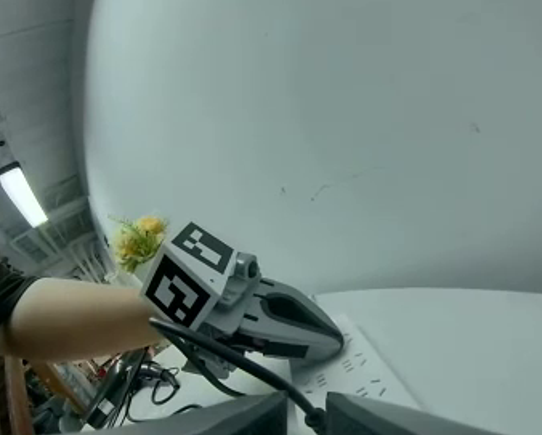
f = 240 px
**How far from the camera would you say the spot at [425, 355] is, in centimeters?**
18.7 centimeters or so.

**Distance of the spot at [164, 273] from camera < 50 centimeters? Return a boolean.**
true

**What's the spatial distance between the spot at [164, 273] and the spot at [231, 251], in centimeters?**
approx 7.2 centimeters

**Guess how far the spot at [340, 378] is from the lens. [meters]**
I'd estimate 0.183 meters.

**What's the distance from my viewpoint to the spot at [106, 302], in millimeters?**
I'd say 237 millimeters.

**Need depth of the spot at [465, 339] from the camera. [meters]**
Looks like 0.174 meters.

